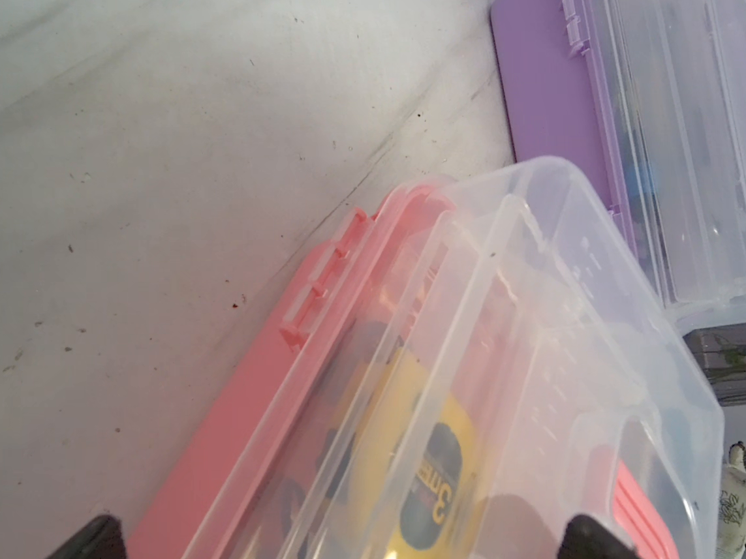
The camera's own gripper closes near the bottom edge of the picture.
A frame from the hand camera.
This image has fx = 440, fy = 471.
Fingertips: closer than 20 centimeters to the purple toolbox at [680, 109]? Write 1 for yes and 0 for no.
0
